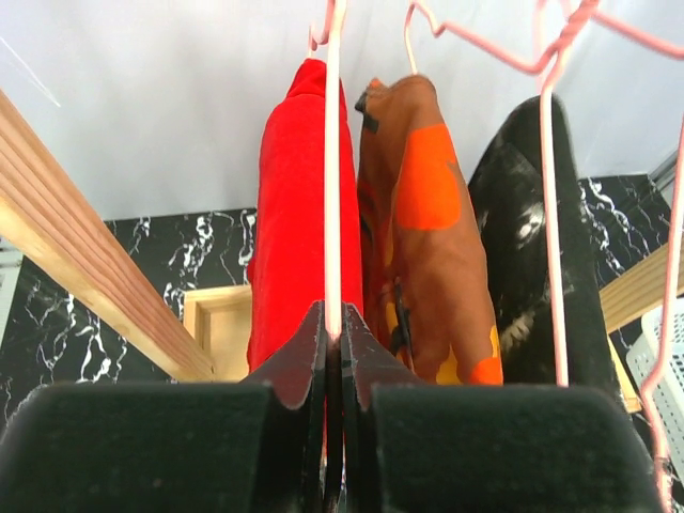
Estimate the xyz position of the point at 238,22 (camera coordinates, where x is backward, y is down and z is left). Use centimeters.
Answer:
(-42.5, -24.5, 10.8)

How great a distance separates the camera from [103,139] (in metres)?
0.527

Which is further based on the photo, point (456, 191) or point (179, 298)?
point (179, 298)

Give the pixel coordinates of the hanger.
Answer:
(335, 160)

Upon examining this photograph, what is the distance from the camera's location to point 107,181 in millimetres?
594

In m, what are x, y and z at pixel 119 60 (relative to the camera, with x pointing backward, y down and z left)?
(-0.439, -0.213, 0.239)

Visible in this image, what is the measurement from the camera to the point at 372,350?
98 mm

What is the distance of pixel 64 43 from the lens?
1.360ft

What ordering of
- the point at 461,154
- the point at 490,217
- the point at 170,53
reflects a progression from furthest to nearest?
the point at 461,154
the point at 170,53
the point at 490,217

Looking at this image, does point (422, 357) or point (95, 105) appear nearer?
point (422, 357)

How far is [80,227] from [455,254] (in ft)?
0.744

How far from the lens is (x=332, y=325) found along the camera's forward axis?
118 mm

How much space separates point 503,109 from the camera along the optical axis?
0.595 metres

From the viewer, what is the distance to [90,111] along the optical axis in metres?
0.488

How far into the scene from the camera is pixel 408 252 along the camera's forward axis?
0.999 feet

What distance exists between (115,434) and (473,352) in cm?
23.1

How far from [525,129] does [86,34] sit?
0.425 metres

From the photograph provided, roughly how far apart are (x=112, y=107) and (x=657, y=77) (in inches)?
28.80
